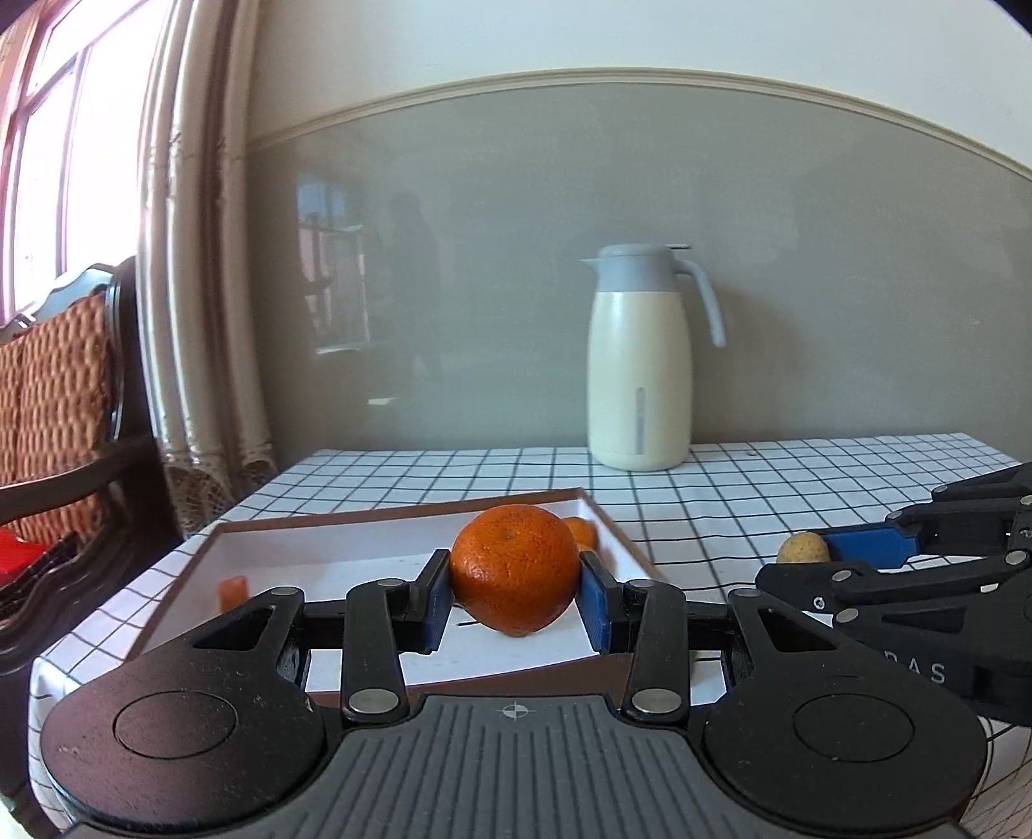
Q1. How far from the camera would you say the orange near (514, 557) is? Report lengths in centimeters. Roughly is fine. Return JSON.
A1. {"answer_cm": 13}

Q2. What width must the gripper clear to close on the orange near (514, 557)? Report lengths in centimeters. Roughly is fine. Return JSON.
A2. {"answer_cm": 4}

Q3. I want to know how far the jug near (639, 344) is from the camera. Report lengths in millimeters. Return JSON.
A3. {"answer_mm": 543}

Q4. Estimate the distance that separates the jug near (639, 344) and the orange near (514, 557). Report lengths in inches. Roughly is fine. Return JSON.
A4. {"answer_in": 18}

